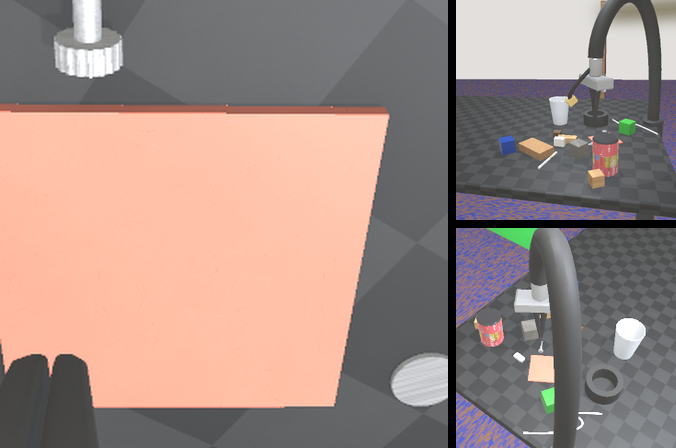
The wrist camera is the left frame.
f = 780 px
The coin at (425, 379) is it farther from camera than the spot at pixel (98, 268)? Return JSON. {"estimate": true}
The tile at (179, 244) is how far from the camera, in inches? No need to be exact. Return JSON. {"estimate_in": 8}
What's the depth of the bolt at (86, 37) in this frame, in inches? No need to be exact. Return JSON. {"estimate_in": 6}
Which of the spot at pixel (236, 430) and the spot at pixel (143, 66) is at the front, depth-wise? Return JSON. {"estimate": "spot at pixel (143, 66)"}
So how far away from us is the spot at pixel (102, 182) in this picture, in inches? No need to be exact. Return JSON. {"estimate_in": 7}
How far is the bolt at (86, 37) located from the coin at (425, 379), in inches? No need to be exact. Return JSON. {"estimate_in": 6}
